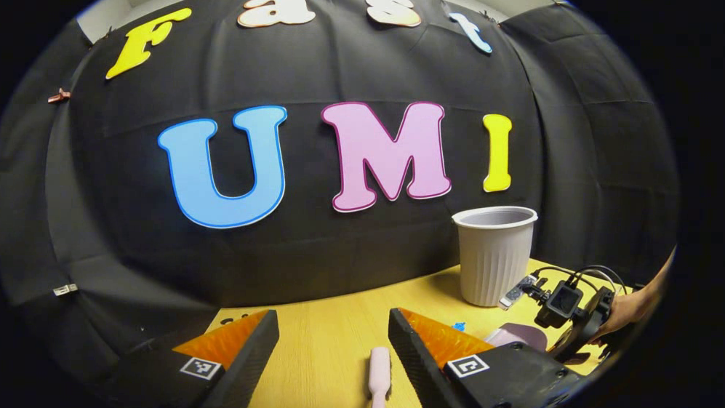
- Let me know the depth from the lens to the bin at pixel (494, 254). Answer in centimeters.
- Roughly 44.2 cm from the viewpoint.
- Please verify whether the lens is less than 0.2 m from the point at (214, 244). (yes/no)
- No.
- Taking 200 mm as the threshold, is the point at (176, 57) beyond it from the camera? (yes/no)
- Yes.
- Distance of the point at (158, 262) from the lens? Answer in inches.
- Estimated at 16.6 in.
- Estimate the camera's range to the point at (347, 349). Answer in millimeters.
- It's about 413 mm away.
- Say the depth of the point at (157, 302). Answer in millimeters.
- 430 mm from the camera.
